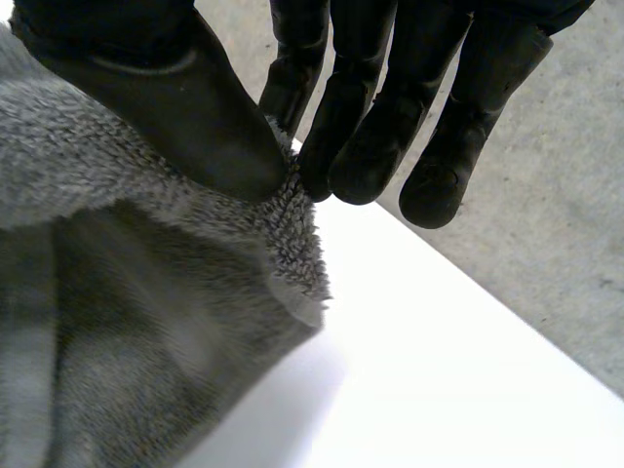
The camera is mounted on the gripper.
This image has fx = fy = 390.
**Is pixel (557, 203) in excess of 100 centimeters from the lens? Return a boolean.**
false

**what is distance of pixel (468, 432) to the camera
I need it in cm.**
Close to 29.9 centimeters.

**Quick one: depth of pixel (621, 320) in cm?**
Roughly 48.0 centimeters from the viewpoint.

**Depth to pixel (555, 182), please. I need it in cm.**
Close to 48.8 centimeters.

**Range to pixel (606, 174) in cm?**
That's 45.9 centimeters.

